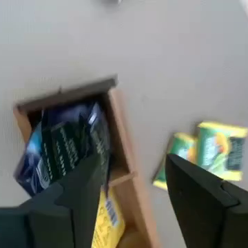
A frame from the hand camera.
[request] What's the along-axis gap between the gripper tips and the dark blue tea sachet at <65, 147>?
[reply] About 1.7 inches along the axis.
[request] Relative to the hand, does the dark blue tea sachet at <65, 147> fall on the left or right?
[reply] Confirmed: left.
